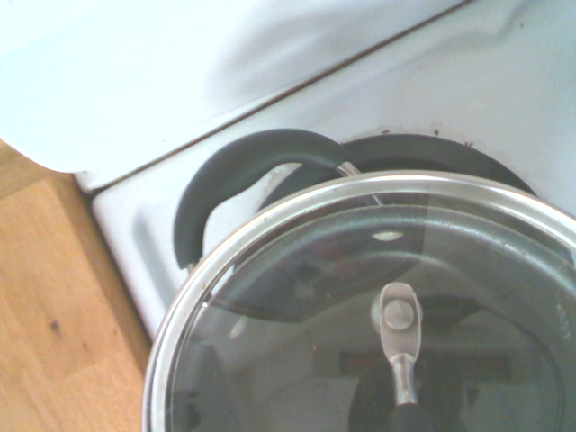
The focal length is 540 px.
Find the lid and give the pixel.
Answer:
(270, 342)

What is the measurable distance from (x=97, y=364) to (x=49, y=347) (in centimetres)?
2.9

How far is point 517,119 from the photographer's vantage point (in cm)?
29.9

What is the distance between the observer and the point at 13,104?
23.3 cm

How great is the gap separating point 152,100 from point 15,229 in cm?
11.9

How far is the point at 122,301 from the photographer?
313 millimetres

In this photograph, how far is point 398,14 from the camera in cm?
28.4

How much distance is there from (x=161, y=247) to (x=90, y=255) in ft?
0.13

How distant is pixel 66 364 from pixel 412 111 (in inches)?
9.40

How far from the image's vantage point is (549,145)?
29.7 centimetres

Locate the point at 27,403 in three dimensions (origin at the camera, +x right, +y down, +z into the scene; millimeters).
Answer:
(-146, 108, 308)

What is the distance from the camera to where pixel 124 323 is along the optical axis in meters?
0.31

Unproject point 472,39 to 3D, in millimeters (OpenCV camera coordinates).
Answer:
(100, -94, 302)

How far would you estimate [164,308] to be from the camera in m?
0.32

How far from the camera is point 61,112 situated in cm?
24.8
